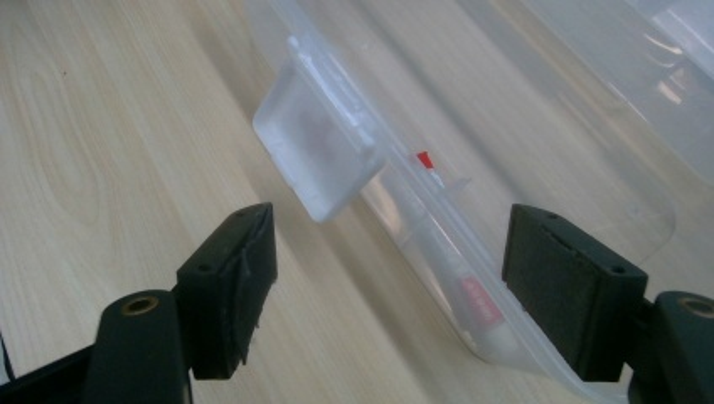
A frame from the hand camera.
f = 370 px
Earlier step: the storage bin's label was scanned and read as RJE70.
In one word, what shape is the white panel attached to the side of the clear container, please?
Rectangular

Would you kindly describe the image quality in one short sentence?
The image is somewhat soft and grainy.

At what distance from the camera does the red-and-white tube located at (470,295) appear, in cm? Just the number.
22.1

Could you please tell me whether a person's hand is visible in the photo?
No, it isn't.

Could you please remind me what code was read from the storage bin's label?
The label was read as RJE70.

